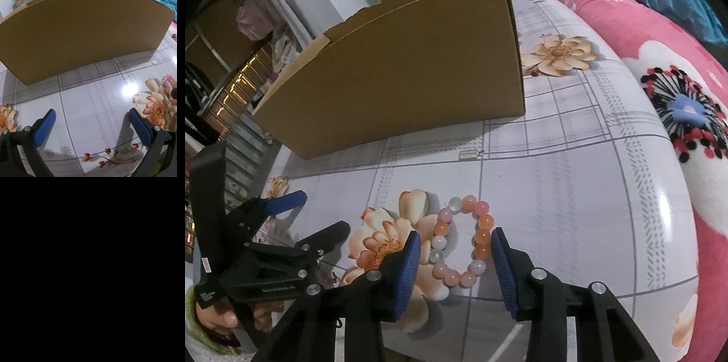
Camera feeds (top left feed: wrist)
farther from camera (the surface at (51, 122) vs the surface at (23, 35))	The surface at (51, 122).
distance camera to the cardboard box at pixel (77, 33)	86 millimetres.
the surface at (55, 99) distance to camera	125 millimetres.
range to the surface at (52, 112)	105 millimetres.
the surface at (103, 20) distance to camera	78 millimetres.
